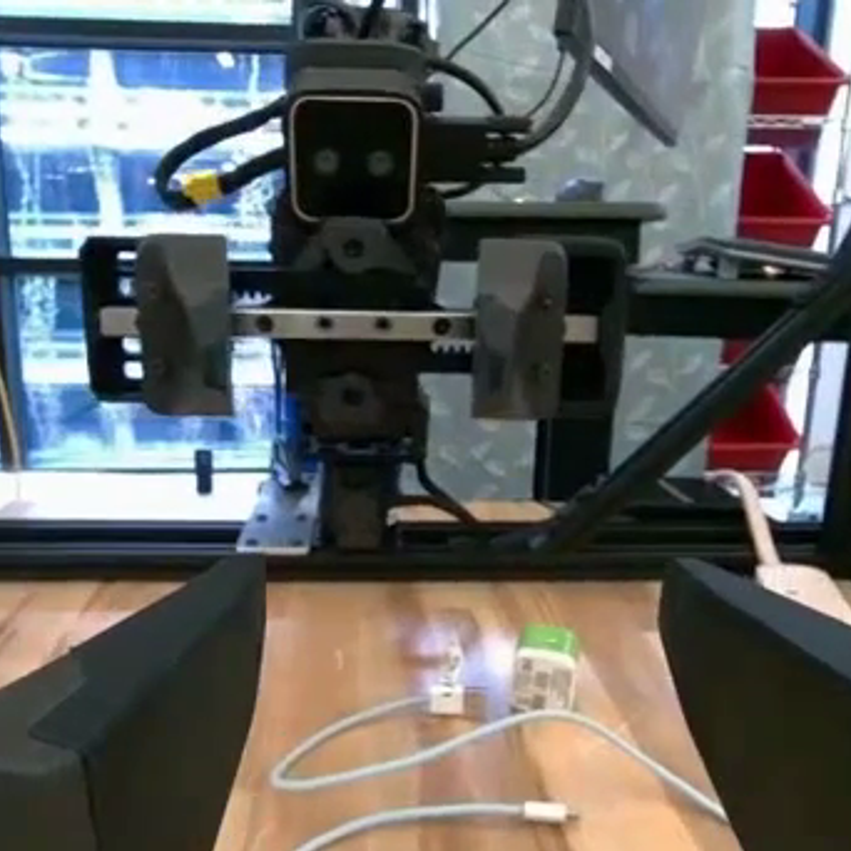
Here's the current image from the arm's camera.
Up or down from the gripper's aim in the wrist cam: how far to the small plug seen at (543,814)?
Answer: down 8.1 inches
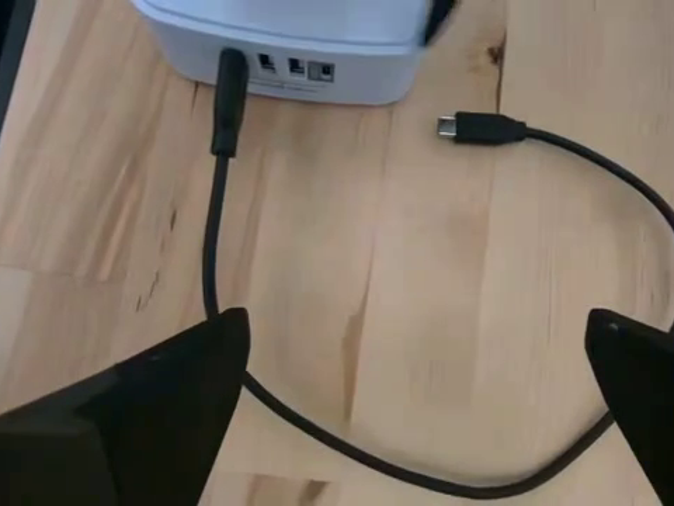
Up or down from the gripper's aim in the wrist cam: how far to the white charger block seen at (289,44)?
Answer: up 2.6 inches
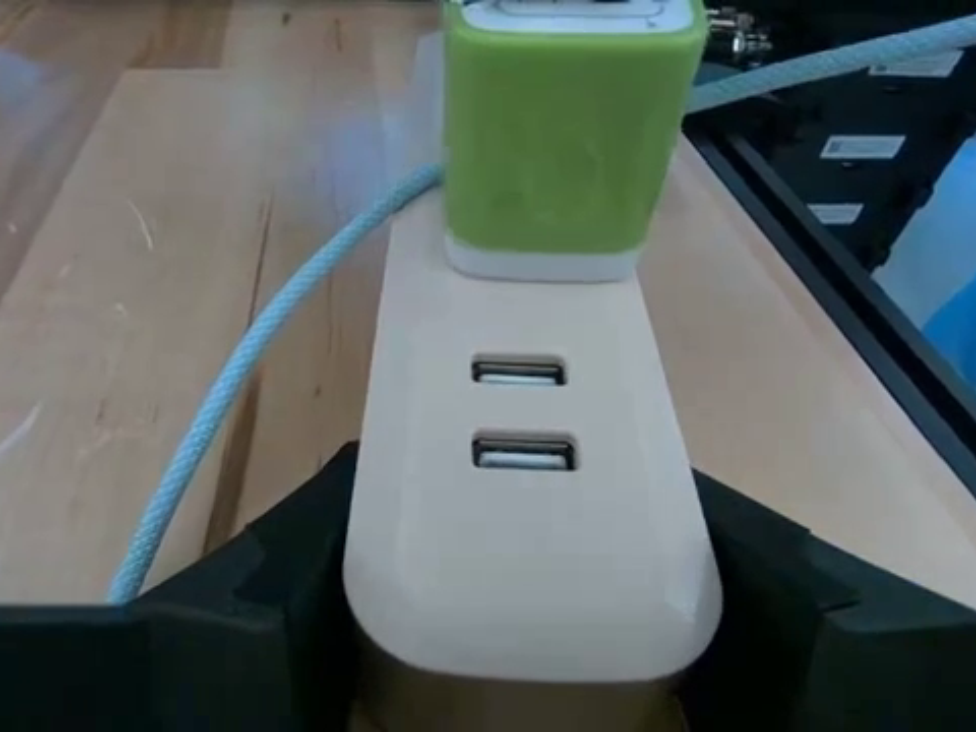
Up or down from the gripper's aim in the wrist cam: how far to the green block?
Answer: up 2.2 inches
